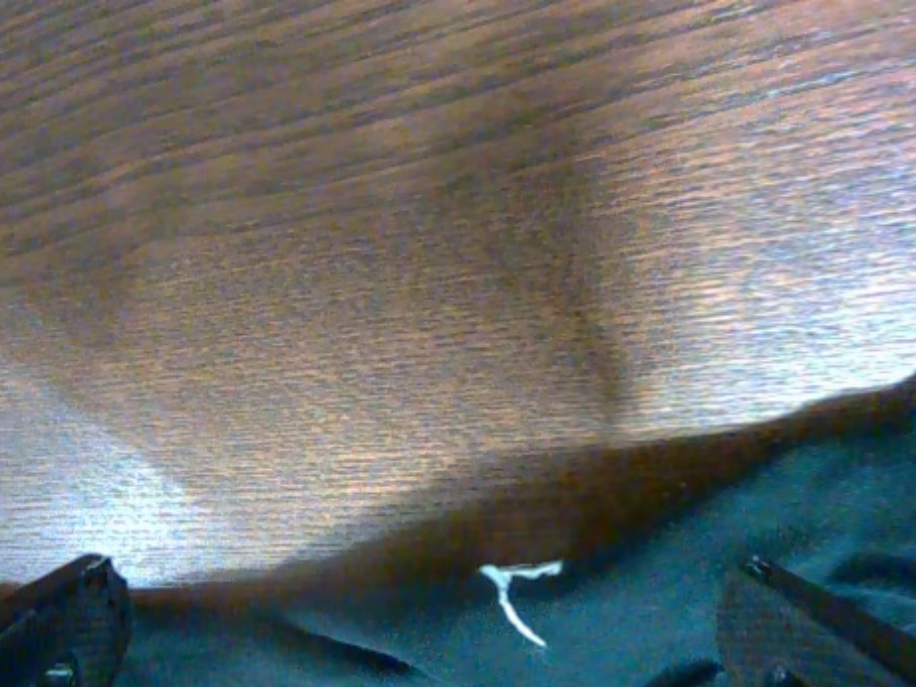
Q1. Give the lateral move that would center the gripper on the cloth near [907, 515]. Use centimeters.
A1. right: 8.1 centimeters

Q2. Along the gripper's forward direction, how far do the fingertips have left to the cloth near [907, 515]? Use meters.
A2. 0.014 meters

